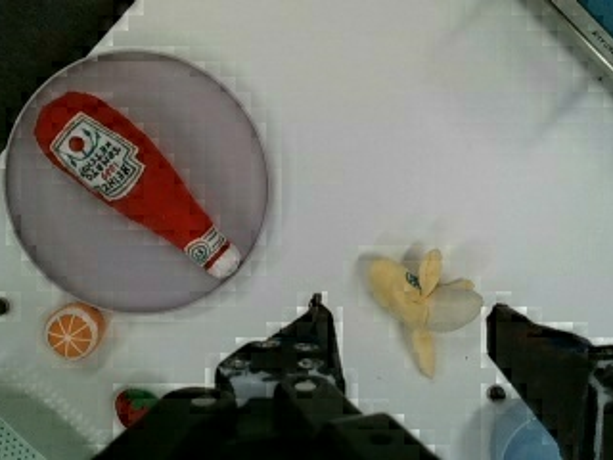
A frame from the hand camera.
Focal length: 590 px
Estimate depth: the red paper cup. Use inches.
Not in this picture
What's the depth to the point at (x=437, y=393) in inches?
22.6
